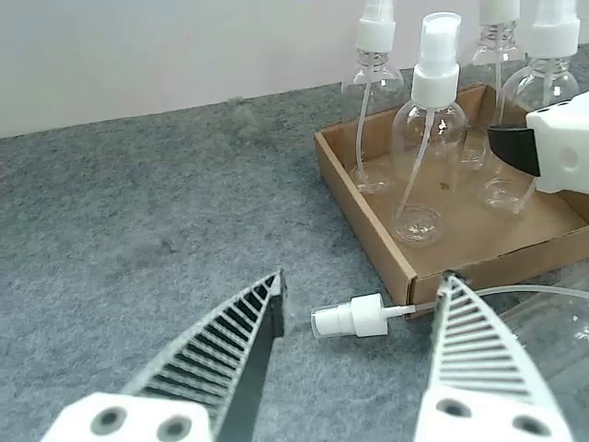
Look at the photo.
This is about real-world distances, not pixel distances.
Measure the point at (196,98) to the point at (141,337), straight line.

27 cm

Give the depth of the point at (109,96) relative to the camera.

43 cm

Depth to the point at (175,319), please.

26 cm

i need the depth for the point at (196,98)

44 cm

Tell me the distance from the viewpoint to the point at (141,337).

26 cm

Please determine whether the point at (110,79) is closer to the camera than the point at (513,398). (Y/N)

N

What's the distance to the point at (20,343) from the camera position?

27 cm

